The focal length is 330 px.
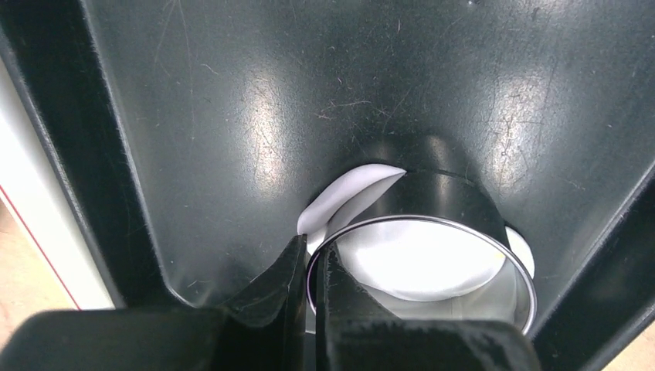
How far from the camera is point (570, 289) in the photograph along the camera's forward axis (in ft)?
0.494

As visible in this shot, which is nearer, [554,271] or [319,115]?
[319,115]

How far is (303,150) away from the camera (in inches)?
5.33

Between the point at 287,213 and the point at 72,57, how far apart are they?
0.102 meters

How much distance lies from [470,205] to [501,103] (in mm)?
36

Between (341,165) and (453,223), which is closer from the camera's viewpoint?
(453,223)

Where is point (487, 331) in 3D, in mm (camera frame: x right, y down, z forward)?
(15, 14, 32)

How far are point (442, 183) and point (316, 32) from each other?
2.74 inches

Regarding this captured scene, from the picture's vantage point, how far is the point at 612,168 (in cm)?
11.8

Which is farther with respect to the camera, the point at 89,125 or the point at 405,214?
the point at 89,125

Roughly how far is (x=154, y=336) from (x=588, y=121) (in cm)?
13.6

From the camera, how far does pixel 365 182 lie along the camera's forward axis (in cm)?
13.1

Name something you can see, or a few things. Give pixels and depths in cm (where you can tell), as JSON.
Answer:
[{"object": "wrapper", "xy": [409, 263], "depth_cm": 15.5}, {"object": "ring", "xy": [443, 194]}]

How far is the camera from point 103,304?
0.600 feet

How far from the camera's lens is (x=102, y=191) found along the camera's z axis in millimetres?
148

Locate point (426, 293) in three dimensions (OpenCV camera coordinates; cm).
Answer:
(4.6, 5.2, 16.4)

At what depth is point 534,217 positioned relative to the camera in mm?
135

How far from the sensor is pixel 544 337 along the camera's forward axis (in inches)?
6.56
